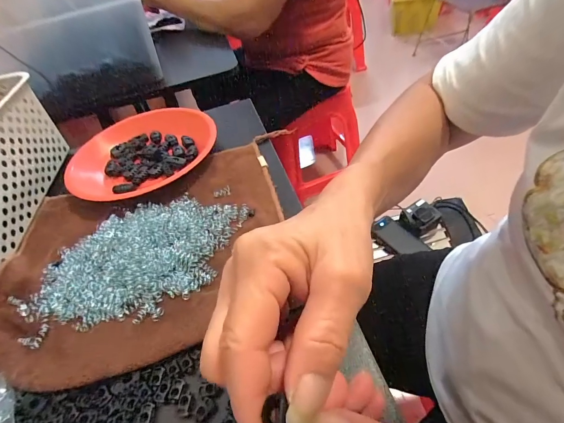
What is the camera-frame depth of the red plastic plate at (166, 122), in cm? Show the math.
Edges: (63, 181), (215, 124)
True size across the view ~ 23.1 cm
Size in pixels = sqrt((215 - 63)**2 + (181 - 124)**2) = 162 px
Focal length ~ 310 px
Depth = focal length * true size / size in pixels = 310 * 23.1 / 162 = 44.2 cm
